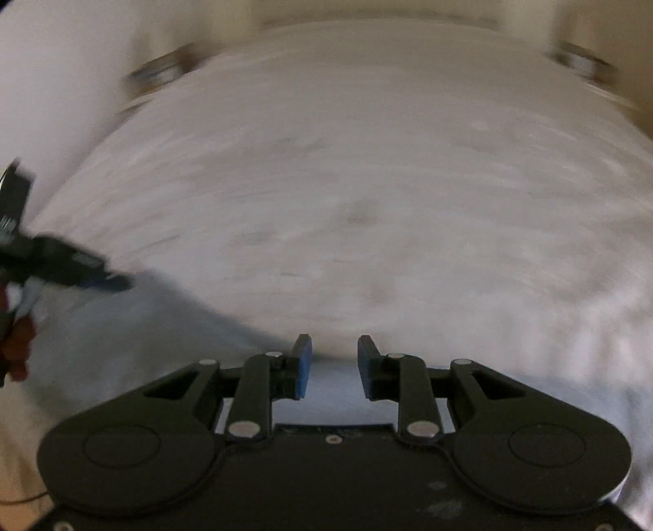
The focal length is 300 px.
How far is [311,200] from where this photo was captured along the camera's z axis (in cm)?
36.5

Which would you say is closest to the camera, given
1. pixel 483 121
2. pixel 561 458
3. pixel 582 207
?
pixel 561 458

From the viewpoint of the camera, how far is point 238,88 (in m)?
0.680

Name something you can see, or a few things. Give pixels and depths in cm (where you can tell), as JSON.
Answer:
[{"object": "white bedcover", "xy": [367, 184], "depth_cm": 37.1}, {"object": "pants", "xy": [163, 351]}]

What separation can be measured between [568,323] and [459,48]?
100.1 cm

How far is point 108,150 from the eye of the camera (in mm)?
618

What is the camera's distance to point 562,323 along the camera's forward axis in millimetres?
232

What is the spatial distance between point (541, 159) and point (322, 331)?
0.428 m

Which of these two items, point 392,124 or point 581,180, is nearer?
point 581,180

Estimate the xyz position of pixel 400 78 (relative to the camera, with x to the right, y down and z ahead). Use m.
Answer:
(0.159, -0.474, 0.582)

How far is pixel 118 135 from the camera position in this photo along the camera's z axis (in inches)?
26.75

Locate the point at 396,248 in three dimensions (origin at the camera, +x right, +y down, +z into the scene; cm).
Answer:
(6.5, -3.3, 30.7)

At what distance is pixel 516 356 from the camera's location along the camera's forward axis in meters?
0.225

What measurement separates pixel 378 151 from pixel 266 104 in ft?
1.094

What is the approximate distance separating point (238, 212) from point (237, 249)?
67mm

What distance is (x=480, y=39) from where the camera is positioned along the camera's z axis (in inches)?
32.66

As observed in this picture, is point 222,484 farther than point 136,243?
No

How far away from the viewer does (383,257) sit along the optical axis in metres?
0.302
